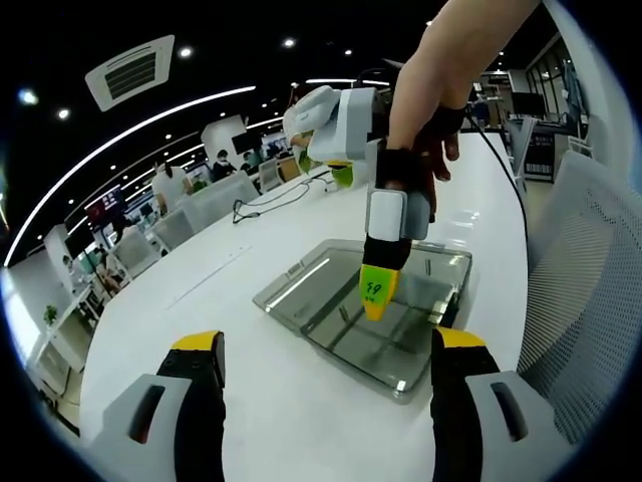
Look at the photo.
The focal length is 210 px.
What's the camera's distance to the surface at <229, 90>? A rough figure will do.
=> 3263 millimetres
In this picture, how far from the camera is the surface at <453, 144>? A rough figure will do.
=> 153 millimetres
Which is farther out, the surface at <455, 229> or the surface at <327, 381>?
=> The surface at <455, 229>
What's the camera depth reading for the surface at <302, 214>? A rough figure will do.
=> 624 millimetres
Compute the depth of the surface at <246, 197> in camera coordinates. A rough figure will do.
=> 1179 millimetres
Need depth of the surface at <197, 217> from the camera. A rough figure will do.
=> 994 millimetres
